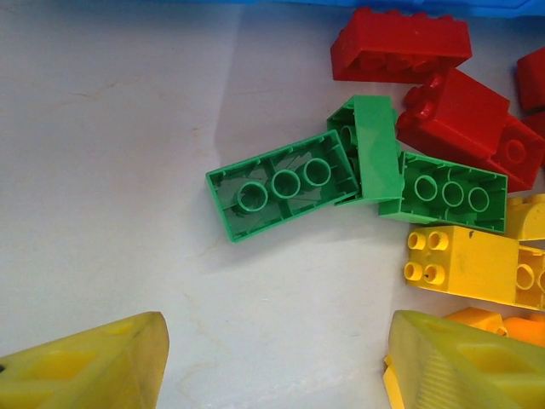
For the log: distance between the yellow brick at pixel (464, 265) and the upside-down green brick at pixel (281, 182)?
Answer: 93 mm
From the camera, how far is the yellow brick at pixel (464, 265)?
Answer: 154 mm
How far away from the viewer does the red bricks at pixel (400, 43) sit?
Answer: 159 mm
